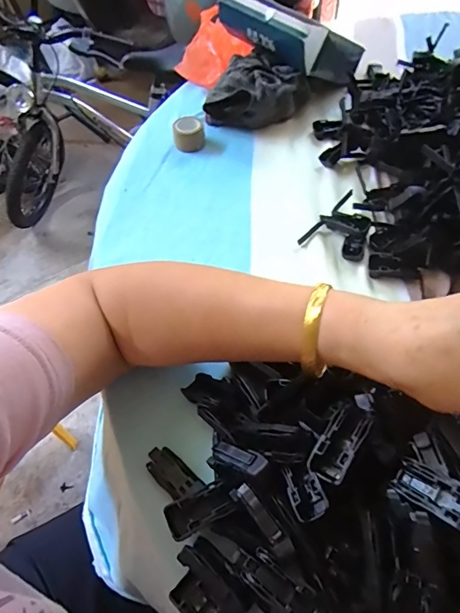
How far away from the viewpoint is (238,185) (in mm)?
471

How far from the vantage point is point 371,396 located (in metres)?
0.27

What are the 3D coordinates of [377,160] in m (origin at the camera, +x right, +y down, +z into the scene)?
(0.168, -0.166, 0.478)

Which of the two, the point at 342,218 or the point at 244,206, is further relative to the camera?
the point at 244,206

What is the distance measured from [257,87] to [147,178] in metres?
0.17

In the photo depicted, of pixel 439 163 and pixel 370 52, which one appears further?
pixel 370 52

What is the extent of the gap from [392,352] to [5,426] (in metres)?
0.19

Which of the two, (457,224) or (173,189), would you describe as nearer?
(457,224)

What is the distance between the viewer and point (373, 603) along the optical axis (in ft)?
0.69

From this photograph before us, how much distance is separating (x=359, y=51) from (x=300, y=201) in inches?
11.71

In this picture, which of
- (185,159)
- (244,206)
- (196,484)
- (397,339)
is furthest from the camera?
(185,159)

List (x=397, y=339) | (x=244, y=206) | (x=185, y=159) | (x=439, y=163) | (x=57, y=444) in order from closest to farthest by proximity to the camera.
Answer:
(x=397, y=339) → (x=439, y=163) → (x=244, y=206) → (x=185, y=159) → (x=57, y=444)

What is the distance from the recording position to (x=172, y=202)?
453 mm

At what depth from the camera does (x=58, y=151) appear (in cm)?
162.3

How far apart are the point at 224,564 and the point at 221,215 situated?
1.047 feet

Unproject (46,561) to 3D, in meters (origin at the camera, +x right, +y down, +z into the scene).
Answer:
(-0.216, 0.300, 0.493)

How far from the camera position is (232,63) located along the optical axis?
0.54 metres

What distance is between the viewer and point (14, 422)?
0.22m

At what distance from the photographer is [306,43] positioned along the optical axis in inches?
18.94

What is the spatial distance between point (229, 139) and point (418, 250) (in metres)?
0.28

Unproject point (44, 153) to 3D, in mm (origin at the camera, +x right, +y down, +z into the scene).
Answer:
(-690, -568, 1554)

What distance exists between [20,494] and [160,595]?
3.054 ft

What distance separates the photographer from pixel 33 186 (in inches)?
64.30
